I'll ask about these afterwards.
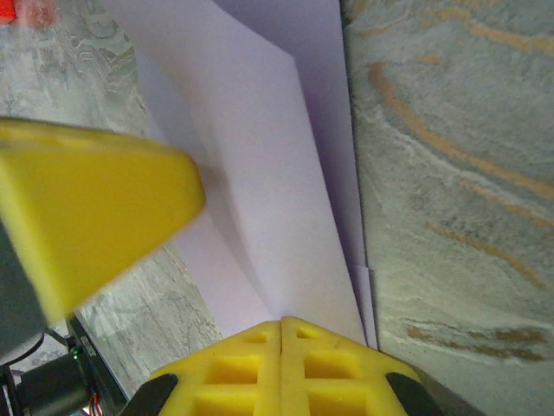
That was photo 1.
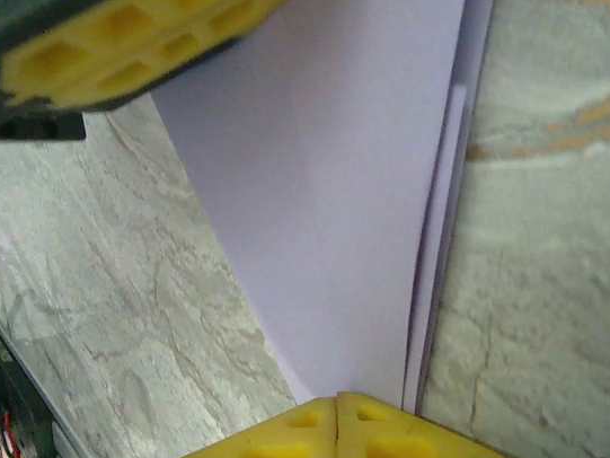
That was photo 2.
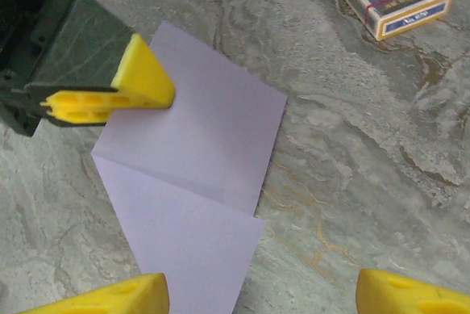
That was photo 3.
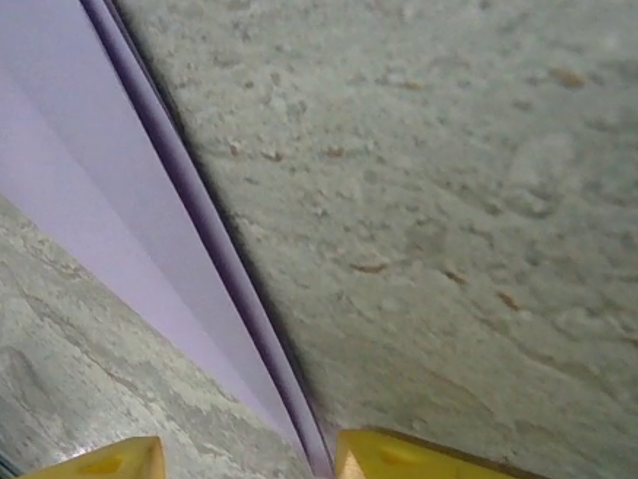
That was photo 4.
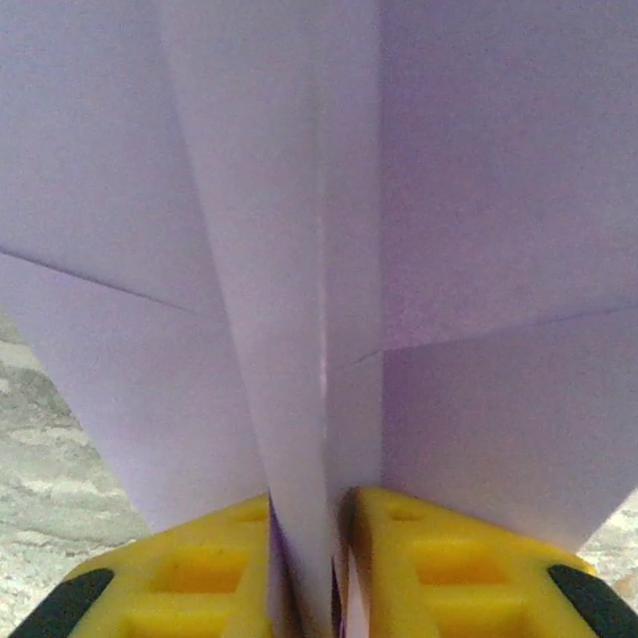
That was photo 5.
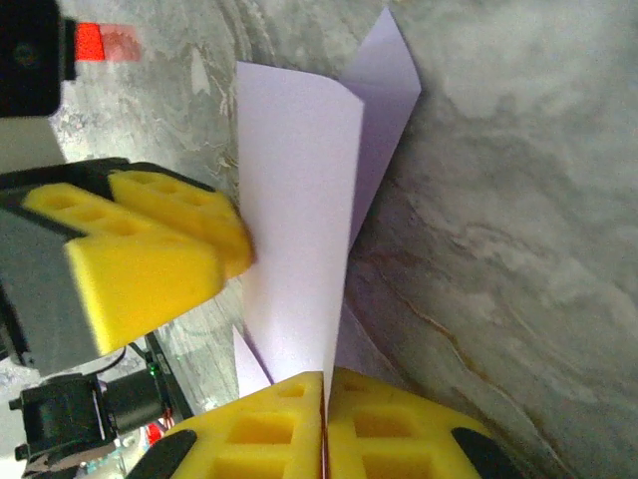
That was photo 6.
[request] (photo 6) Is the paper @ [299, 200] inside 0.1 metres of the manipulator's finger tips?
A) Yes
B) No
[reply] A
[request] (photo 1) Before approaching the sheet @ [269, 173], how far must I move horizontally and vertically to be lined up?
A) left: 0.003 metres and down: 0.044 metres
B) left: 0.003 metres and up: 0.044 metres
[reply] B
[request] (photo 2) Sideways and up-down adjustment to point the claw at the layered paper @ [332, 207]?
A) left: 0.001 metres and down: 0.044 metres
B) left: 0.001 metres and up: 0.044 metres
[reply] B
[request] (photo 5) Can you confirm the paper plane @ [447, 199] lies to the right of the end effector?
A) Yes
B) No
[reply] A
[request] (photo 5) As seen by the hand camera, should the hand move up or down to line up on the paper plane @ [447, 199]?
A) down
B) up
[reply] B
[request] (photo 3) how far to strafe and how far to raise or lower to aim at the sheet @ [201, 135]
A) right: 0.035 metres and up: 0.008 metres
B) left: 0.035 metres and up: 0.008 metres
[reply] B
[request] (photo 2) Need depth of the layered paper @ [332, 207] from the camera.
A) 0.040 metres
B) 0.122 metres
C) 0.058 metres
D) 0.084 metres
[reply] D
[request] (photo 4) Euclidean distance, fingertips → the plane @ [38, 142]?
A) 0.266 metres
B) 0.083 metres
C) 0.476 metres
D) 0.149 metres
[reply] B
